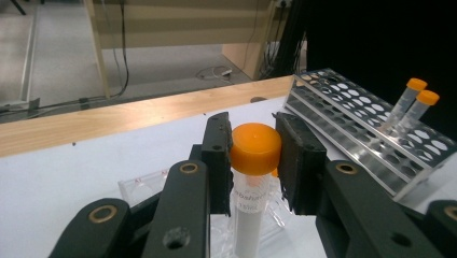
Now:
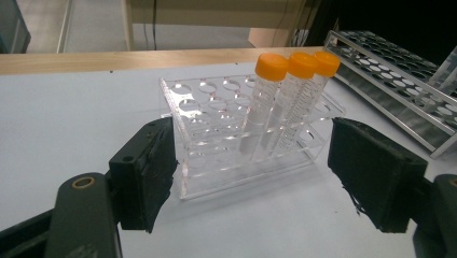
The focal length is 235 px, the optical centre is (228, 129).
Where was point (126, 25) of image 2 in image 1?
[95, 52]
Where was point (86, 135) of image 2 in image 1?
[47, 235]
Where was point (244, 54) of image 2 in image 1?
[213, 96]
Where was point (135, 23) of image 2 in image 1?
[104, 49]
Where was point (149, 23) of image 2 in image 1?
[118, 47]
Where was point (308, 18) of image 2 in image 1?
[278, 30]
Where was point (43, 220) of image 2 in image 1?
on the gripper
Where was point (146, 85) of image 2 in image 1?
[111, 156]
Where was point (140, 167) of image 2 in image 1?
on the gripper
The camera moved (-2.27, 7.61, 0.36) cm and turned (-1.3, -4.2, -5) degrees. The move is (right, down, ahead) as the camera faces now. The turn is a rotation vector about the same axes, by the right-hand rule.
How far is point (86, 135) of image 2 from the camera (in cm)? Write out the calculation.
Same point in image 1: (47, 235)
Lens distortion: small
With the camera's turn undone = (47, 235) rotated by (1.3, 4.2, 5) degrees = (67, 209)
Disparity in y = 209 - 135 = 74 px
Pixels from centre = 209 - 129 = 80 px
Depth = (focal length * move down - pixels from centre * move ahead) / disparity = (235 * 7.61 - 80 * 0.36) / 74 = (1788.35 - 28.8) / 74 = 1759.55 / 74 = 23.8 cm
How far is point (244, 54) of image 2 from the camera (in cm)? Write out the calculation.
Same point in image 1: (213, 96)
Lens distortion: small
With the camera's turn undone = (213, 96) rotated by (1.3, 4.2, 5) degrees = (233, 90)
Disparity in y = 90 - 54 = 36 px
Pixels from centre = 90 - 129 = -39 px
Depth = (focal length * move down - pixels from centre * move ahead) / disparity = (235 * 7.61 - (-39) * 0.36) / 36 = (1788.35 - (-14.04)) / 36 = 1802.39 / 36 = 50.1 cm
